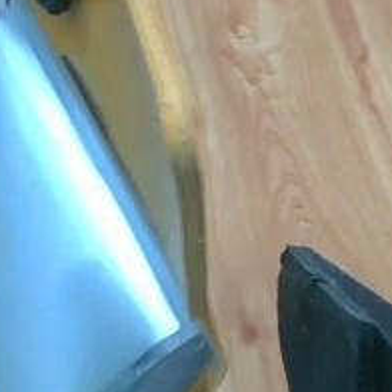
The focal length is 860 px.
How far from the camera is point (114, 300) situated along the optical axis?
0.541 ft

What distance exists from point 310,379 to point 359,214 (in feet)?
1.641

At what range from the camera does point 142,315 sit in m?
0.161

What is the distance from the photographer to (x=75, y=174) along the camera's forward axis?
0.174 meters

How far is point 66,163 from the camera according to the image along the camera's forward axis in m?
0.175

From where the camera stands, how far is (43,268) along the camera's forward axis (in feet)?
0.583

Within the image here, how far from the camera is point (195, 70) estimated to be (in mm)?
706

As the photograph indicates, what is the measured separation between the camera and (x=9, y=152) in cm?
18.6

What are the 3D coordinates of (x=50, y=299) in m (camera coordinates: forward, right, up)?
(0.176, -0.030, -0.021)

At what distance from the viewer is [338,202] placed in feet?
2.054

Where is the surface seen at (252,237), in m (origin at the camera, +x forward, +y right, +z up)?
(0.608, 0.038, -0.028)

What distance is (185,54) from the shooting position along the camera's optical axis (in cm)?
71.7

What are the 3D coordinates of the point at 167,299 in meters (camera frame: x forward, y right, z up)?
(0.159, -0.006, -0.019)
